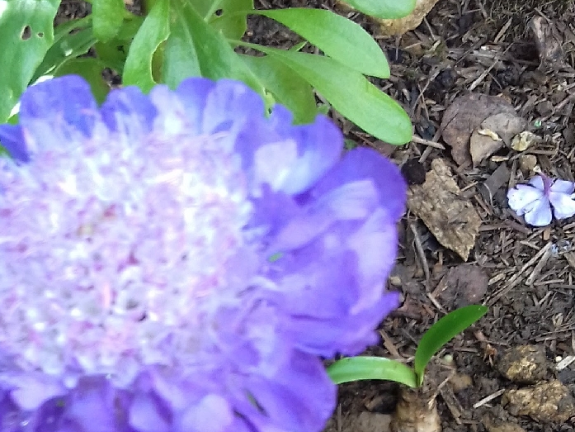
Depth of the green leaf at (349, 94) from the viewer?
0.430 m

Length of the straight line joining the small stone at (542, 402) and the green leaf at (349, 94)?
0.178 m

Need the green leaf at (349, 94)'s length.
0.061 m

